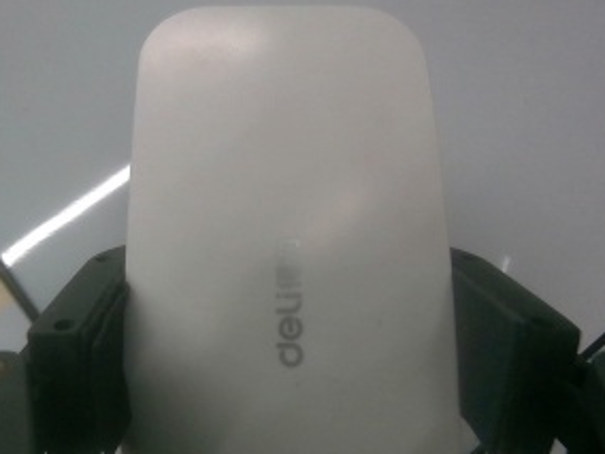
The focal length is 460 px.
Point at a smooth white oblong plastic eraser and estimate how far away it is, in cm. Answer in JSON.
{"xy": [290, 354], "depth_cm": 7.9}
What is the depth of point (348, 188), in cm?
8.6
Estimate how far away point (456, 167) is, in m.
0.143
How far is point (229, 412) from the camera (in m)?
0.078
